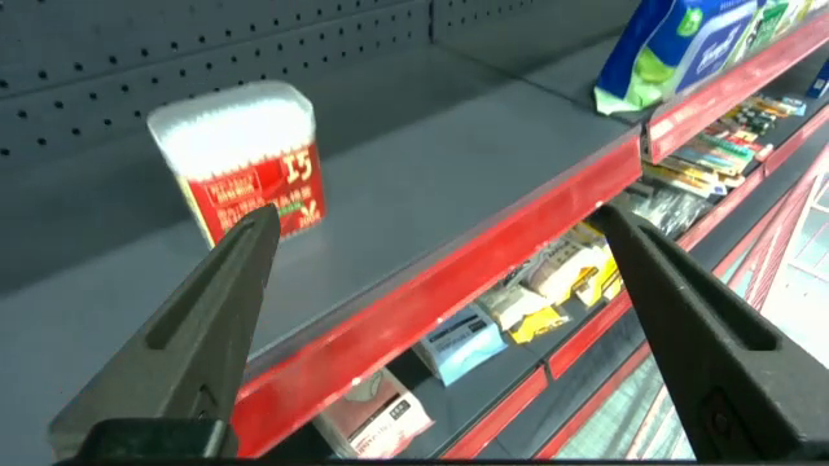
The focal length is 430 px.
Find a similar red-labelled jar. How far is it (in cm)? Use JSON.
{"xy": [235, 135], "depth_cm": 25.2}
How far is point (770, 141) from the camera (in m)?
1.14
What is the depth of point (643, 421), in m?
1.12
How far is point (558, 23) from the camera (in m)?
0.63
